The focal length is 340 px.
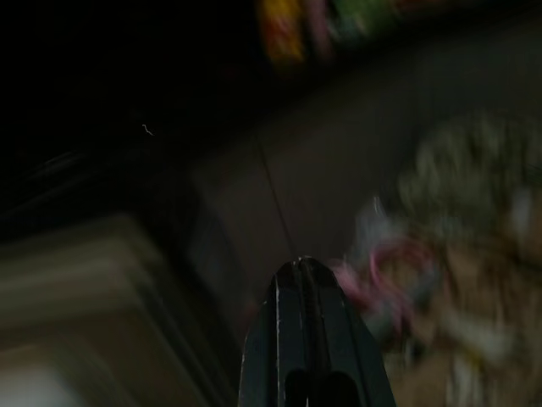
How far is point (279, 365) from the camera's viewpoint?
70mm

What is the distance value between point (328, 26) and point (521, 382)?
3.020 ft

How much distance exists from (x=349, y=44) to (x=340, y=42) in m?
0.060

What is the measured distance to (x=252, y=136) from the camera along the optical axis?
1.619 feet

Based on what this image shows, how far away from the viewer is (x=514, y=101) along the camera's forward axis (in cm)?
83.5

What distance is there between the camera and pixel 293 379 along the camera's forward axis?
0.068 meters

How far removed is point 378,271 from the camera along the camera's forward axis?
1.736 feet

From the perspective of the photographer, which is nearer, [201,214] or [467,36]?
[201,214]

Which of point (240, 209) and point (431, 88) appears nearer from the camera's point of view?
point (240, 209)

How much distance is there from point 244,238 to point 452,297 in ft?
1.063

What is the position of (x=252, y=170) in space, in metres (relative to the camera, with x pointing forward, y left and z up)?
(0.510, 0.028, 0.043)

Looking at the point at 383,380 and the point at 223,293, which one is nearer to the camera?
the point at 383,380

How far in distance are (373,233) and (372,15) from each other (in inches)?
27.44

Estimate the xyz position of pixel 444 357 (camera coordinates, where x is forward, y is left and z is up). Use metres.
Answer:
(0.443, -0.226, -0.206)

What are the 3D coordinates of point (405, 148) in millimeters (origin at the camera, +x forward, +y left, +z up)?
(886, -348, 133)

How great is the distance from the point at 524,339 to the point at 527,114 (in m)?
0.630

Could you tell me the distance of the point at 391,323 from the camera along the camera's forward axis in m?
0.463

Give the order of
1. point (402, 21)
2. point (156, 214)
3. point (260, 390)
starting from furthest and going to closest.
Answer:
point (402, 21), point (156, 214), point (260, 390)

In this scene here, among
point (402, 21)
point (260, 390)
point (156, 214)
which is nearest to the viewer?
point (260, 390)

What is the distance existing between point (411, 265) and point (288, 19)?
23.04 inches

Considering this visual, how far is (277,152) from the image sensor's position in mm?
545

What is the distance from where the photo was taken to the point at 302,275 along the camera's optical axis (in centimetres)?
9.7

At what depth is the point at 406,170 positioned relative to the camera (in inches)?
35.64
